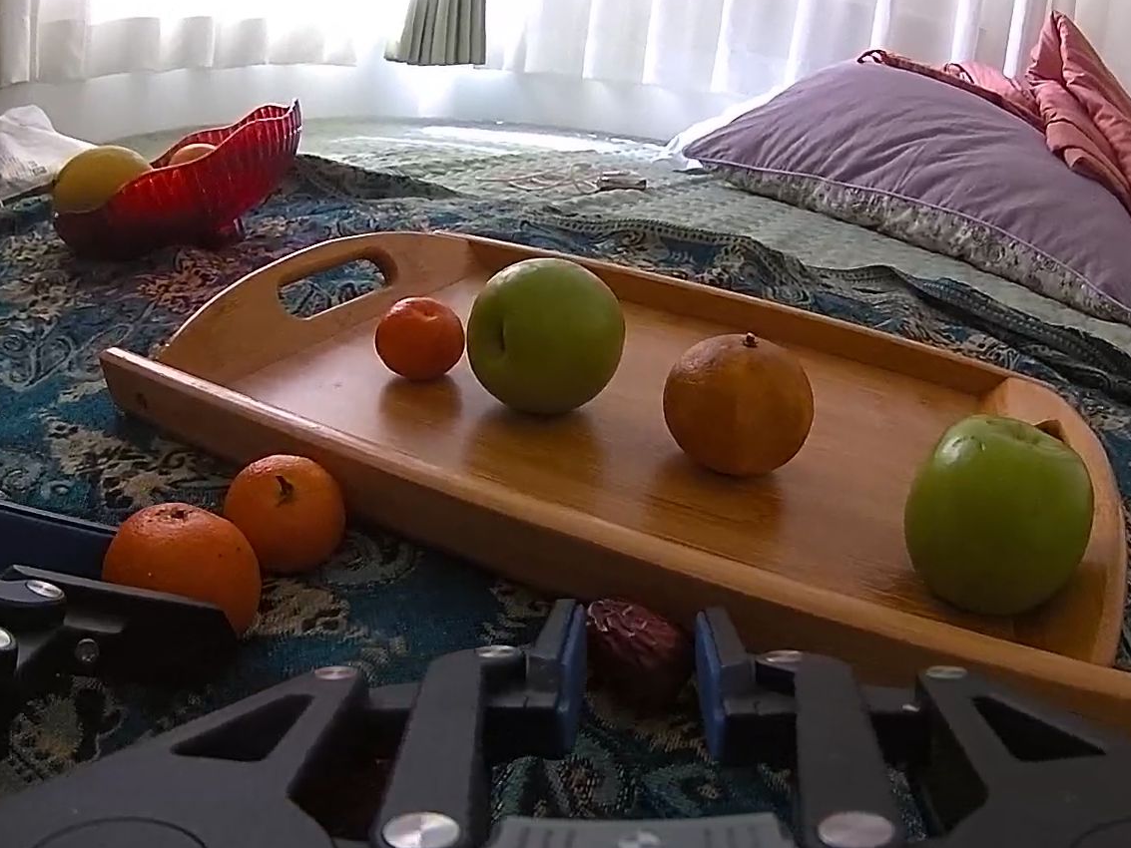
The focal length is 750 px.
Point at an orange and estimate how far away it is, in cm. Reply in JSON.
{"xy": [182, 558], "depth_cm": 14.7}
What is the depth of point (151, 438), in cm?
23.6
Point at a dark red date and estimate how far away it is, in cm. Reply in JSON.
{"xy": [636, 647], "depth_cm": 16.0}
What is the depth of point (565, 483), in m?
0.245
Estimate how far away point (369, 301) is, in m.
0.354
